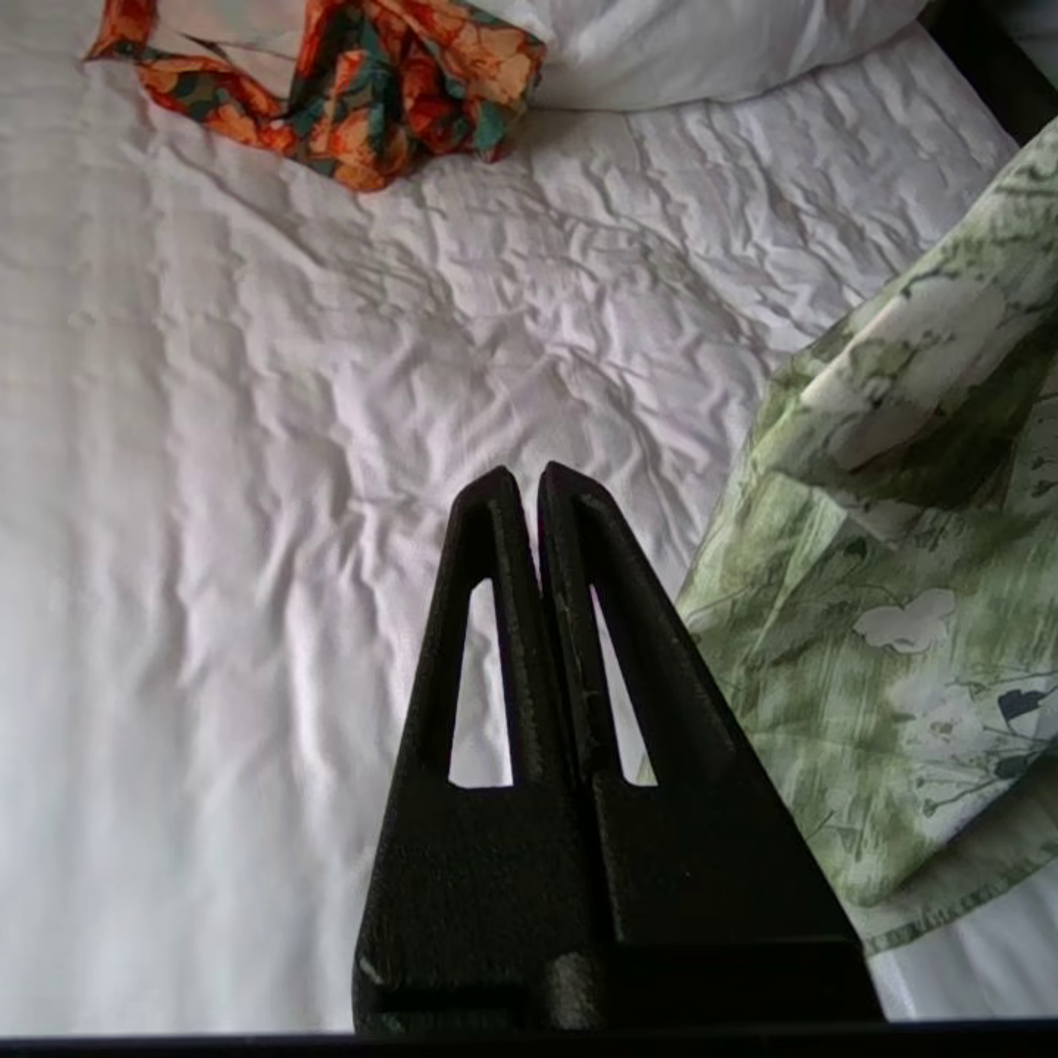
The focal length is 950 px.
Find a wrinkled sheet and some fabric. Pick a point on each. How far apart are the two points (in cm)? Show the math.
Wrinkled sheet: pixel (218, 362), depth ≈ 76.1 cm
Fabric: pixel (407, 85), depth ≈ 87.7 cm
Gap in the image plane ≈ 31.8 cm
Depth gap = 87.7 - 76.1 = 11.6 cm
Distance = √(gap in the image plane² + depth gap²) = √(31.8² + 11.6²) = 33.8 cm
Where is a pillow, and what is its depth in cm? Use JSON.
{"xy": [642, 53], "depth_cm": 96.4}
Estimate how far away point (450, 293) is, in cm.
84.2
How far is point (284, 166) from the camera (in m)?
0.909
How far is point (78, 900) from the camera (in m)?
0.523
